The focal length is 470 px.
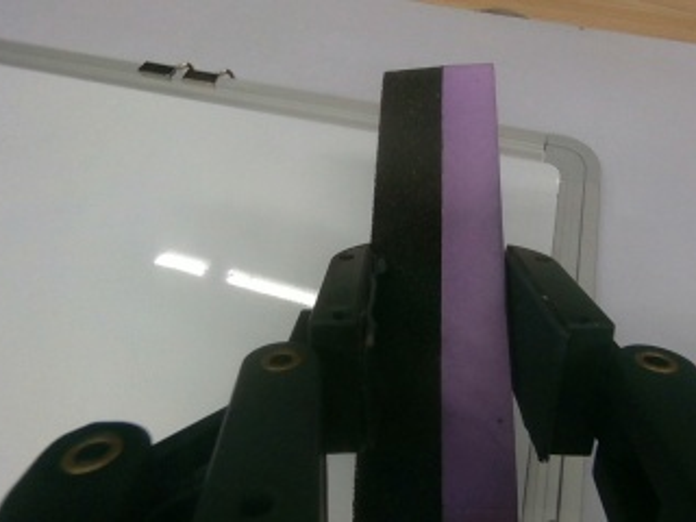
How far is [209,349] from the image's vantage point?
18.2 centimetres

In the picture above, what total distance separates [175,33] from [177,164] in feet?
0.38

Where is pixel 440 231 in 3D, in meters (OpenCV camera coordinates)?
(0.019, -0.006, 0.096)

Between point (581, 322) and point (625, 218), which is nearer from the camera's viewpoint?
point (581, 322)

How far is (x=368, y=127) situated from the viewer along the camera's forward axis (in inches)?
9.02

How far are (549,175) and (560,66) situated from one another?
0.09 m

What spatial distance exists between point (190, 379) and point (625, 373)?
0.15 m

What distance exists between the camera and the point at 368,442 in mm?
79

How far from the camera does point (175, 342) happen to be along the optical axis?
18.4 centimetres

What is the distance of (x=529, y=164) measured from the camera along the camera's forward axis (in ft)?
0.68

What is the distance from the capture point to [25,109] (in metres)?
0.26

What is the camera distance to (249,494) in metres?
0.05

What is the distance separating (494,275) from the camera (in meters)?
0.09

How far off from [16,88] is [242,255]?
0.17m

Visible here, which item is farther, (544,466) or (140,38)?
(140,38)

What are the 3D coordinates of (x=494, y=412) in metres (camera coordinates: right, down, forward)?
(0.026, 0.026, 0.081)

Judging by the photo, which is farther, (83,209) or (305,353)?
(83,209)

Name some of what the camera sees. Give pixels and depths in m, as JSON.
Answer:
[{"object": "eraser", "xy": [440, 164], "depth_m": 0.106}]
